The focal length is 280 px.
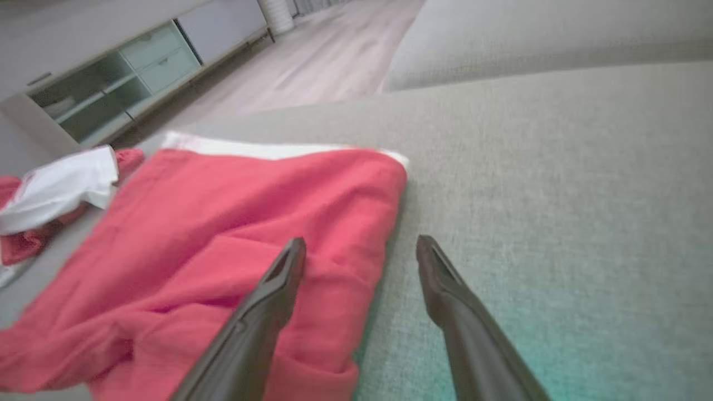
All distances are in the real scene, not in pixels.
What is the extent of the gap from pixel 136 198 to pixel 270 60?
8.077 feet

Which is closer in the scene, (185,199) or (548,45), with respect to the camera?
(185,199)

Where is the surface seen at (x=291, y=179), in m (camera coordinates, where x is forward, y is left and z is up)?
(0.136, 0.032, 0.022)

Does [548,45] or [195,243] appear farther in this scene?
[548,45]

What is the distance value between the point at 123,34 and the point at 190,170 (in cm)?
246.8

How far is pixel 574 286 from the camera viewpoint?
103 mm

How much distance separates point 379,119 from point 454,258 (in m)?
0.16

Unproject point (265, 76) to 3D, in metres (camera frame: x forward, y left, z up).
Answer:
(1.893, 0.633, 1.025)

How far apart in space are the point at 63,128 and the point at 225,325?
2.08 metres

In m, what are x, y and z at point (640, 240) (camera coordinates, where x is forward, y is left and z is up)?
(0.107, -0.115, -0.007)

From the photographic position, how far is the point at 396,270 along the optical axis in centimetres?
13.0

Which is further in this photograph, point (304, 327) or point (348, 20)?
point (348, 20)

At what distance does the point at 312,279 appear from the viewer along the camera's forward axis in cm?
10.7

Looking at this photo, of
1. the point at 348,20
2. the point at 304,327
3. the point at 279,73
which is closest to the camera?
the point at 304,327

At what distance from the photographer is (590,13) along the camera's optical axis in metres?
0.34

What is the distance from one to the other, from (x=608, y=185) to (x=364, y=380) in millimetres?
144

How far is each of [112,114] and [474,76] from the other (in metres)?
2.06

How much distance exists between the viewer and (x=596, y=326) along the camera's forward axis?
0.306 feet

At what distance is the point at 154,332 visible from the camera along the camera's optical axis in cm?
9.6

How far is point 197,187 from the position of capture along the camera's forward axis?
0.15 metres

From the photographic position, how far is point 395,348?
10.9 cm

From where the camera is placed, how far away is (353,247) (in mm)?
114

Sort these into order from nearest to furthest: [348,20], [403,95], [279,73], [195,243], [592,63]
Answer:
[195,243] → [403,95] → [592,63] → [279,73] → [348,20]
